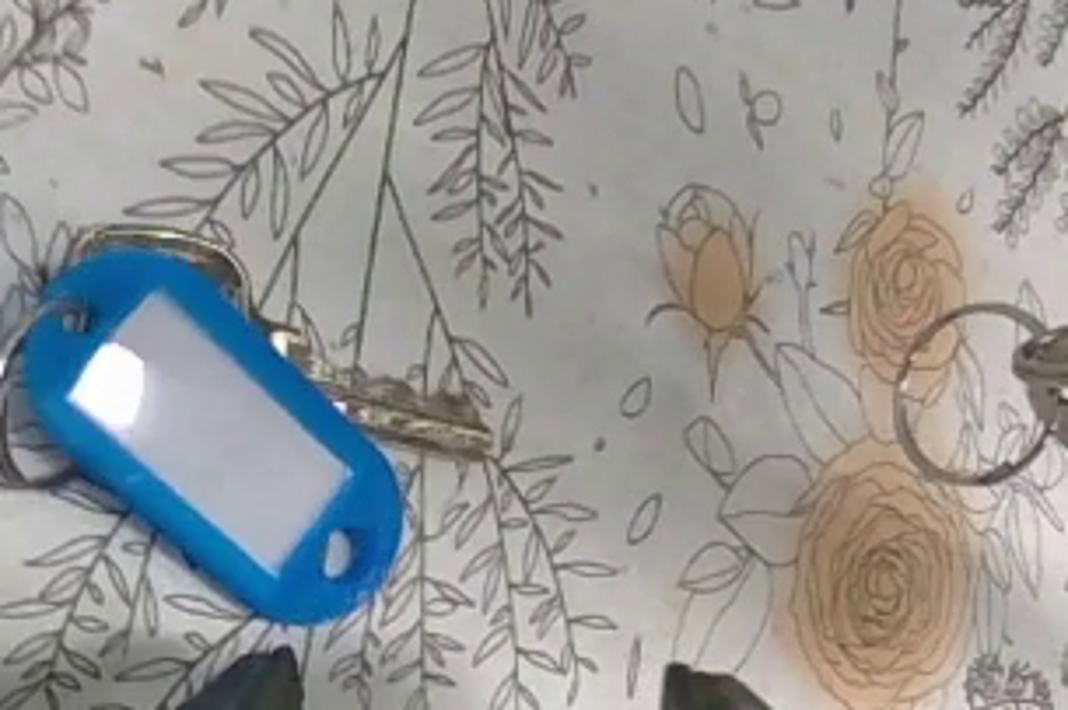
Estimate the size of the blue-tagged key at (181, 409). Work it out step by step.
Physical size ~ 4.7 cm
Endpoints: (47, 284), (374, 590)
Size in the image = sqrt((374 - 47)**2 + (590 - 284)**2) = 448 px
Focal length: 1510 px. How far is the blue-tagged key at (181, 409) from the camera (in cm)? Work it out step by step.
Depth = focal length * physical size / size in the image = 1510 * 4.7 / 448 = 15.8 cm
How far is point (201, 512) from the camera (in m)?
0.15
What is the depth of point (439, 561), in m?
0.18
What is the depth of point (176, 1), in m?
0.15
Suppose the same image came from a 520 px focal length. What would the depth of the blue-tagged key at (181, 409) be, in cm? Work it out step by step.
Depth = focal length * physical size / size in the image = 520 * 4.7 / 448 = 5.5 cm
